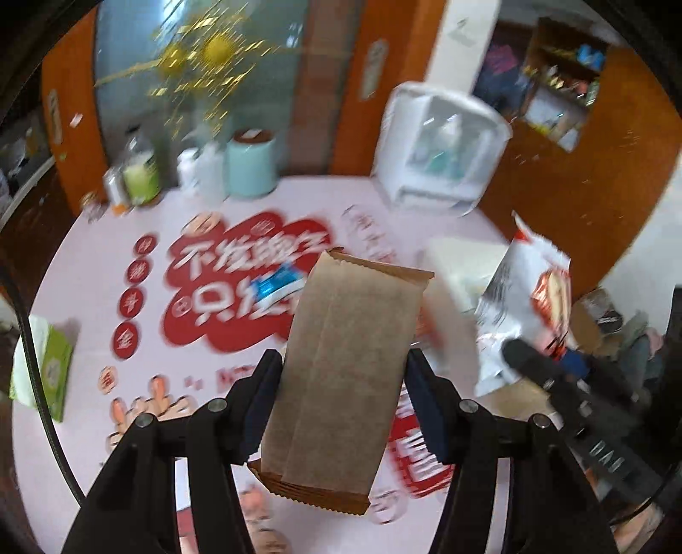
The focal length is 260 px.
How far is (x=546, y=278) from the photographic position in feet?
0.390

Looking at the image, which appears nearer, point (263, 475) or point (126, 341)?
point (263, 475)

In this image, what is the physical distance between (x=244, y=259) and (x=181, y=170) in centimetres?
27.8

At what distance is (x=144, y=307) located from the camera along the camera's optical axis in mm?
321

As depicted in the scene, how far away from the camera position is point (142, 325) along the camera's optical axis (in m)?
0.304

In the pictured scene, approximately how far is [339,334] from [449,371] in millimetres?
279

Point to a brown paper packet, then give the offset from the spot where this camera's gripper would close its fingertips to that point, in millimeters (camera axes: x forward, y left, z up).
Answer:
(345,367), offset (-22, -3, 1)

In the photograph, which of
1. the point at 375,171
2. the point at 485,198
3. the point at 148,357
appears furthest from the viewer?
the point at 485,198

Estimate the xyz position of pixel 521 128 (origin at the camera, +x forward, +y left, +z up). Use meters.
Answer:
(1.346, -1.383, 1.215)

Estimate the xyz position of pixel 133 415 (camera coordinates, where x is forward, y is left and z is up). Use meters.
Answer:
(0.225, 0.260, -0.160)

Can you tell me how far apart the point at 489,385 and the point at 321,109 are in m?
0.636

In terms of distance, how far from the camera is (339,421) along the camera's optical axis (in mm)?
103

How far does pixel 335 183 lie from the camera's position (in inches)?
24.42

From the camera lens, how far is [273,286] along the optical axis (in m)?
0.365

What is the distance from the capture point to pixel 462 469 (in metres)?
0.049

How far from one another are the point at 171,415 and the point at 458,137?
0.725 m

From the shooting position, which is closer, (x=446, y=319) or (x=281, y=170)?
(x=446, y=319)

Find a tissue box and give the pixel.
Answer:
(43, 367)

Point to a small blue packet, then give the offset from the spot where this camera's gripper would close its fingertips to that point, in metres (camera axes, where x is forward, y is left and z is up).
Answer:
[279,288], offset (0.237, 0.084, 0.035)

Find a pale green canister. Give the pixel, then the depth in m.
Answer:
[250, 164], 0.460 m

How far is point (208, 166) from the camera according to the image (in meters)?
0.432

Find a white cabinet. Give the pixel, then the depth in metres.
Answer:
(443,149), 0.495 metres
